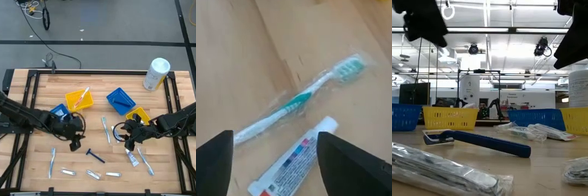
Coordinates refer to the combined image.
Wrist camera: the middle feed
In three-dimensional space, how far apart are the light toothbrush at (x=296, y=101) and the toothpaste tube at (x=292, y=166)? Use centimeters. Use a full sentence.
The vector from the light toothbrush at (x=296, y=101) to the toothpaste tube at (x=292, y=166) has a length of 6.7cm.
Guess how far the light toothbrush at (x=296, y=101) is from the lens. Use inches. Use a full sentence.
The light toothbrush at (x=296, y=101) sits 9.9in from the camera.
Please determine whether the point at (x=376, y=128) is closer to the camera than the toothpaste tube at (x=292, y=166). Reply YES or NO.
NO.
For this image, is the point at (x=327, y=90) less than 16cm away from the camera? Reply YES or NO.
NO.
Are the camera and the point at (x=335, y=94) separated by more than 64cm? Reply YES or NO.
NO.
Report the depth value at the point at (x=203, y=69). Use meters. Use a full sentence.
Seen from the camera, the point at (x=203, y=69) lies at a depth of 0.272m.
